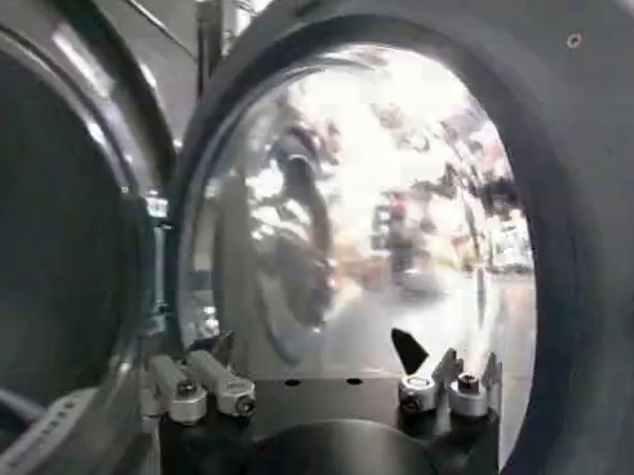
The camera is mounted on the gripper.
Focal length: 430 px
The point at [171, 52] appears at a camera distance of 59.0 cm.
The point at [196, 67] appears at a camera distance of 65.7 cm.
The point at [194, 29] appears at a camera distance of 64.6 cm.
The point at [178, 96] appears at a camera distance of 60.8 cm.
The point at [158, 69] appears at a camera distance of 55.9 cm.
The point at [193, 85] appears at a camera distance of 64.9 cm.
